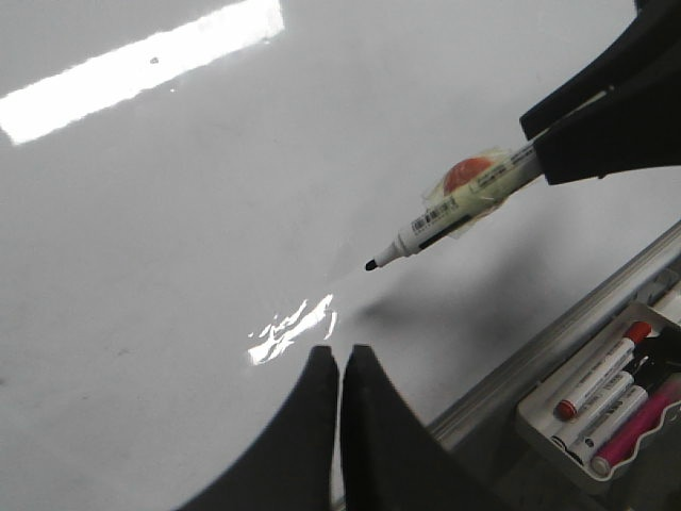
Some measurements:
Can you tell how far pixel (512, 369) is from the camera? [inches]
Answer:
Approximately 12.6 in.
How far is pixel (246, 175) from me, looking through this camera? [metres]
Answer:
0.287 m.
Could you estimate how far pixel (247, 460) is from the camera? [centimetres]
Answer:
7.0 cm.
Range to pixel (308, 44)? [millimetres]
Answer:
That's 319 mm.
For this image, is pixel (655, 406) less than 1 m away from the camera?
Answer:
yes
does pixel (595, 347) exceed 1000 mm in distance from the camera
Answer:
no
